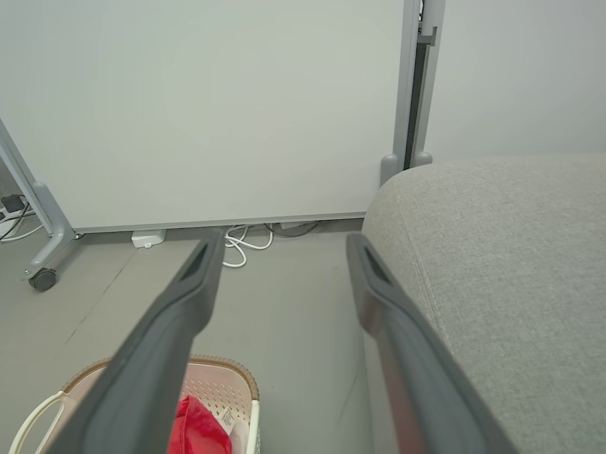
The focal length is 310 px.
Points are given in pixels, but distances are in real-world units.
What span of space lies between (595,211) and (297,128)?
0.552 m

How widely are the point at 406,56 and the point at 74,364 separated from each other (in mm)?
932

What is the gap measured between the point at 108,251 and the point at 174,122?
19.18 inches

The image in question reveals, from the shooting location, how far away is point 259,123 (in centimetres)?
70.8

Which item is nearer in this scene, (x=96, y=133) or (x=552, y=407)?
(x=552, y=407)

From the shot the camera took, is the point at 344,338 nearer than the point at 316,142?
Yes

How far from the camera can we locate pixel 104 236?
3.253 ft

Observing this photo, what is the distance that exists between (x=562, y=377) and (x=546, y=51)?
677 millimetres

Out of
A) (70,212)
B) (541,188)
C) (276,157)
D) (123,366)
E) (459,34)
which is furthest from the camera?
(70,212)

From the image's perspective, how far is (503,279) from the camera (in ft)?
0.833

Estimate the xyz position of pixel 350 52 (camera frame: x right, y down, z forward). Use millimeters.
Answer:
(94, -352, 618)

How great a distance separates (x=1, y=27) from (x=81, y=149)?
0.953 feet

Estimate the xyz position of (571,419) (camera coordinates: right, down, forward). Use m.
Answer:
(0.151, 0.108, 0.171)

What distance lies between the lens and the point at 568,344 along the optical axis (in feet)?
0.661

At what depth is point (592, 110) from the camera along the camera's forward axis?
2.168 feet

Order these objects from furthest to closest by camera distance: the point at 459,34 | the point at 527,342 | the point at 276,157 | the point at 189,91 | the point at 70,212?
the point at 70,212 > the point at 276,157 > the point at 189,91 > the point at 459,34 > the point at 527,342

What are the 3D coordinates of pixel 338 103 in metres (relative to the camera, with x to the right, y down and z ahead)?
(0.077, -0.270, 0.678)

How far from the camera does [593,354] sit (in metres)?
0.193

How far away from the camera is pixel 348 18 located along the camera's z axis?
584mm

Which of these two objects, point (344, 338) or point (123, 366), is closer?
point (123, 366)

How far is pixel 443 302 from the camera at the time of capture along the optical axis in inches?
10.29

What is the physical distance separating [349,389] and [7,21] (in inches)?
39.59

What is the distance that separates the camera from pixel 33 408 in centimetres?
53.8
